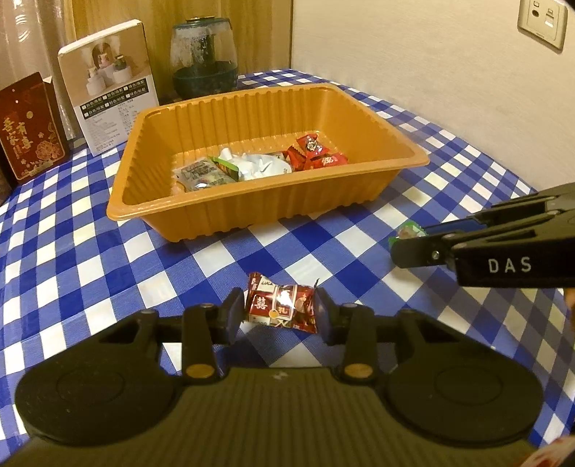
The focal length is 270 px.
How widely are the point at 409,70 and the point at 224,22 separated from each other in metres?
0.353

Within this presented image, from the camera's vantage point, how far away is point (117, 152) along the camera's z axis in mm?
339

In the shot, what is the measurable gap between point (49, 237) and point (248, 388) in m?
0.314

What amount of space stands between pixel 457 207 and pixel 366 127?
144 millimetres

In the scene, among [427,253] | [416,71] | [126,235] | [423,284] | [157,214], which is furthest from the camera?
[416,71]

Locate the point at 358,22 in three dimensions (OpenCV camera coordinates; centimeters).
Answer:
(15.4, -44.1, 42.5)

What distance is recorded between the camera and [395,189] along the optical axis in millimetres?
291

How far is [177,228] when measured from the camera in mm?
209

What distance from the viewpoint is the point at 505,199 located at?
11.51 inches

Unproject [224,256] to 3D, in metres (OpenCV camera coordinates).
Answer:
(-0.052, 0.019, 0.222)

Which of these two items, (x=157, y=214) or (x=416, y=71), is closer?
(x=157, y=214)

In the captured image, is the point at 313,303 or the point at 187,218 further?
the point at 187,218

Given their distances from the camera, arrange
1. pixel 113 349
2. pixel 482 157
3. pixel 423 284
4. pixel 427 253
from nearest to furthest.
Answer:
pixel 113 349, pixel 427 253, pixel 423 284, pixel 482 157

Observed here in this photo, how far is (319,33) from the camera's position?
1.689 feet

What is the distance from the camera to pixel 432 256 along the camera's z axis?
138mm

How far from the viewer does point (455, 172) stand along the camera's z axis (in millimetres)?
327

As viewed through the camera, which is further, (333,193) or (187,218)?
(333,193)

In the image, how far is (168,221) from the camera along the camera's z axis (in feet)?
0.645

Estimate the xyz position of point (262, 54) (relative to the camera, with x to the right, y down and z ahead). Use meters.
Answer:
(-0.059, -0.446, 0.566)

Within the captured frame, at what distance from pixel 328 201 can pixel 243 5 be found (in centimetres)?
53.6

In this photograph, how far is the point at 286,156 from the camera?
0.959 ft

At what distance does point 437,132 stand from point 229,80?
0.391 meters

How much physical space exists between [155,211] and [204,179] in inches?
3.81
